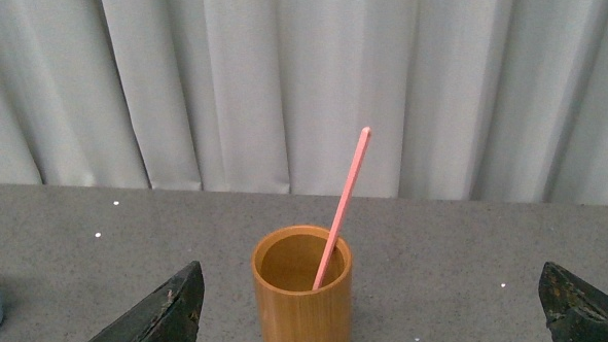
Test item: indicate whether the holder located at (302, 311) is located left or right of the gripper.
left

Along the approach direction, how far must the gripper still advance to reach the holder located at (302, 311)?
approx. 5.5 inches

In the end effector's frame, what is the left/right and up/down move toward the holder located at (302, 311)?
left: 1.1 inches, down: 6.6 inches

